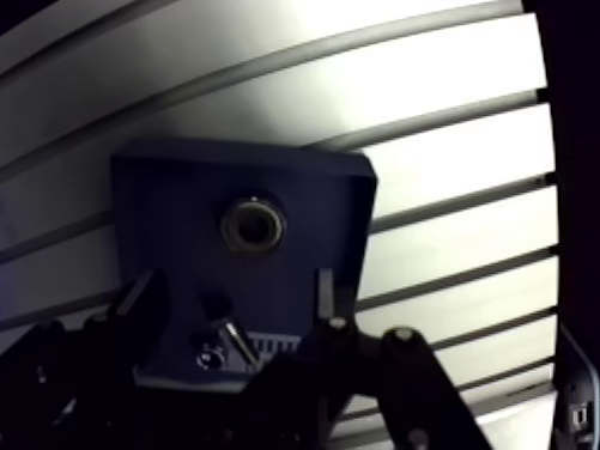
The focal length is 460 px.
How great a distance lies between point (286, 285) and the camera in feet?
0.85

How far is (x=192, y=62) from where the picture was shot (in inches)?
8.32

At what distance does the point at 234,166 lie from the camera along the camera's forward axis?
0.23m

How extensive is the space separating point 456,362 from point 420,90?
0.616ft

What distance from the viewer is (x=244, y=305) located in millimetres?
266

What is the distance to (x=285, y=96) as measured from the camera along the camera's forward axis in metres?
0.22

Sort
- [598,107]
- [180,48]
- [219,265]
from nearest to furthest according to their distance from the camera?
1. [180,48]
2. [219,265]
3. [598,107]

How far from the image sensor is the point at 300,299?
0.868ft

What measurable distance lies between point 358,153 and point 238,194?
0.212 ft

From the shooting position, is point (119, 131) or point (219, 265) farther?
point (219, 265)

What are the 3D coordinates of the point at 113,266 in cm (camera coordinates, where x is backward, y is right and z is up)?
(-26.3, -11.4, -2.5)

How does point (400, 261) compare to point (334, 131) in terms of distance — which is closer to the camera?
point (334, 131)

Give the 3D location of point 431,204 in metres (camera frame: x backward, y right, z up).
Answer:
(-0.248, 0.073, 0.012)

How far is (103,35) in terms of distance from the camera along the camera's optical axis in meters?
0.20

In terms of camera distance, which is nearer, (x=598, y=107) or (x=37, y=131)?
(x=37, y=131)

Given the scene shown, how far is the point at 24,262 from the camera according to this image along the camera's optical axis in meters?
0.26

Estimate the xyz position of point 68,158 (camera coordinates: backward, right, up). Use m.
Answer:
(-0.233, -0.130, 0.038)

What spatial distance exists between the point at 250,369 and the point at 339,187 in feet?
0.44

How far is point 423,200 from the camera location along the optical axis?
242 millimetres

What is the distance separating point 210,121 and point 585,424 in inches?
14.52

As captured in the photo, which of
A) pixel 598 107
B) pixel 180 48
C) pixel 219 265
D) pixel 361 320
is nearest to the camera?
pixel 180 48

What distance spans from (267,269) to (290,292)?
2.0 cm

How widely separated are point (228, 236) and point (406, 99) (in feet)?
0.37
